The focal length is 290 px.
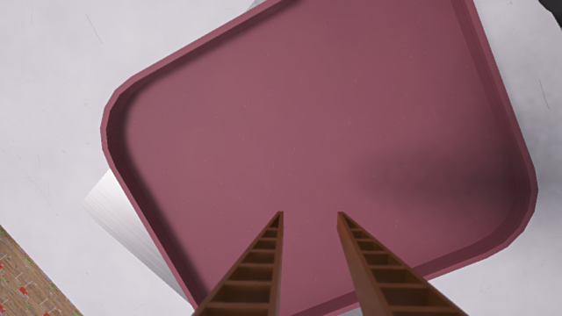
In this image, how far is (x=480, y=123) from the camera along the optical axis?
0.25 meters

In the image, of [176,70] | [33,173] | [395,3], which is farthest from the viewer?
[33,173]

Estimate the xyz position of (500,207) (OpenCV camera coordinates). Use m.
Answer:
(0.194, 0.044, 0.258)

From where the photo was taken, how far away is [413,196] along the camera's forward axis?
26.1 centimetres

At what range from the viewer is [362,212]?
26.6cm

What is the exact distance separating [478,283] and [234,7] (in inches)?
13.19

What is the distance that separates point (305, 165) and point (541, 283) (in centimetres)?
24.8

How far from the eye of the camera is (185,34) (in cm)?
25.1

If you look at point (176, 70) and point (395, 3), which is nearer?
point (395, 3)

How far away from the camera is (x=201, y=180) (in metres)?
0.27

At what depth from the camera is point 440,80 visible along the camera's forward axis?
241 mm

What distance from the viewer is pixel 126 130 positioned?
266 mm

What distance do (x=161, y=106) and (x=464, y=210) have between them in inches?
11.25

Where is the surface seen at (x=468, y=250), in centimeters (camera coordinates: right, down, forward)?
(16.8, 8.3, 26.1)

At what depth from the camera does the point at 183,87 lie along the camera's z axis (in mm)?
255

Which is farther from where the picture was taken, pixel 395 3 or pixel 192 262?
pixel 192 262

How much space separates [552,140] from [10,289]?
6.725ft
